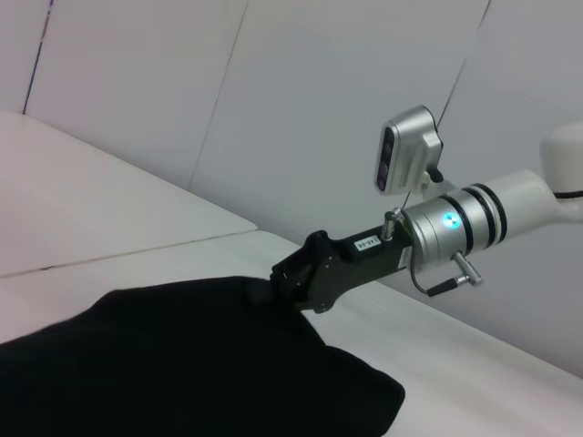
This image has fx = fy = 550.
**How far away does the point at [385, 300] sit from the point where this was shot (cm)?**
79.0

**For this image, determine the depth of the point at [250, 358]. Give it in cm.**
44.8

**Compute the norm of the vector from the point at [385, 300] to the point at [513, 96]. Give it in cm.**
34.3

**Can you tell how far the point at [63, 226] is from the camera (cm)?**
62.3

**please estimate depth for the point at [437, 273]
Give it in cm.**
86.4

